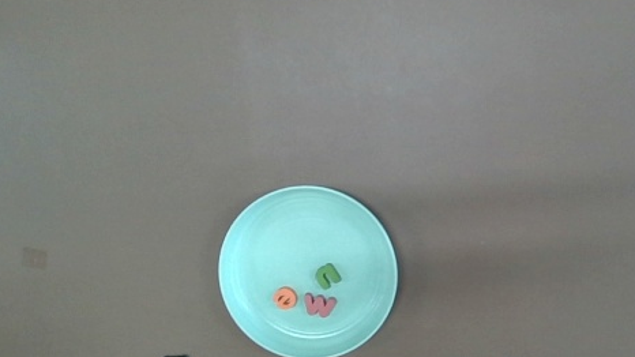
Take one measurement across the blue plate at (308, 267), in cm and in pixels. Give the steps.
True size ≈ 19.8 cm
Edges: (220, 273), (397, 273)
Size in the image = 397 - 220 = 177 px
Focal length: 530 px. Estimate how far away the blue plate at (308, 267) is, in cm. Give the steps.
Distance from the camera = focal length · true size / size in the image = 530 · 19.8 / 177 = 59.3 cm
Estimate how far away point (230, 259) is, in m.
0.590
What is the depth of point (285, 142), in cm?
58.9
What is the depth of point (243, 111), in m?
0.588
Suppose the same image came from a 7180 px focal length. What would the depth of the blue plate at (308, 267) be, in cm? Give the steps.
Distance from the camera = focal length · true size / size in the image = 7180 · 19.8 / 177 = 803.2 cm
